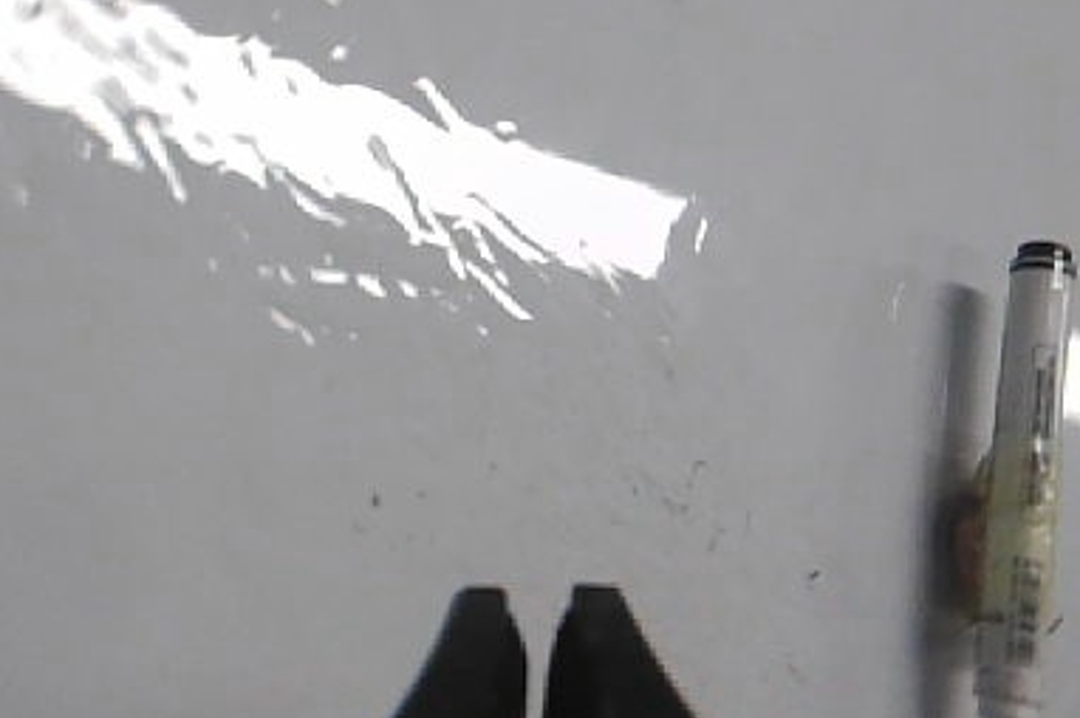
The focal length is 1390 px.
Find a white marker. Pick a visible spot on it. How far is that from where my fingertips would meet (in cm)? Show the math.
Where the fingertips would meet: pixel (539, 687), depth ≈ 11.6 cm
White marker: pixel (1016, 575), depth ≈ 31.0 cm
Ahead = object depth − fingertip depth = 31.0 − 11.6 = 19.4 cm
Right of the fingertips ≈ 10.5 cm
Down from the fingertips ≈ 3.0 cm
Distance = √(ahead² + right² + down²) = √(19.4² + 10.5² + 3.0²) = 22.3 cm
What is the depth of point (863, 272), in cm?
33.6
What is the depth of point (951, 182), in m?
0.356
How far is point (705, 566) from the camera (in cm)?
29.4
